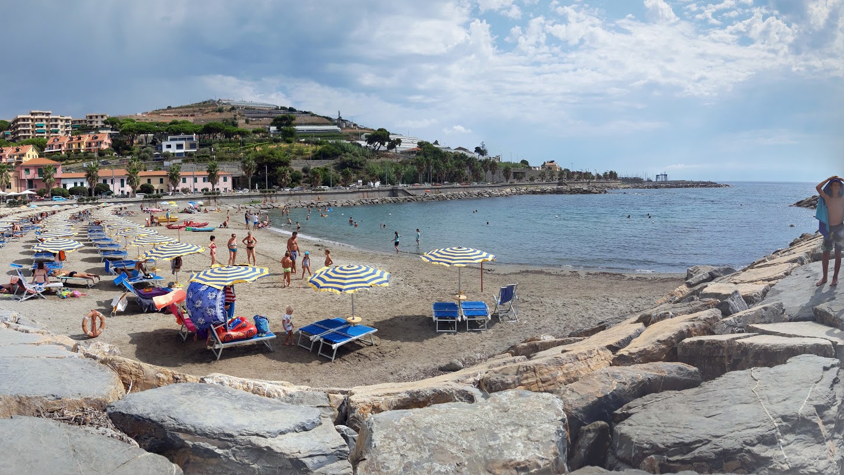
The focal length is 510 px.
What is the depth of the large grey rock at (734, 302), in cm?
580.5
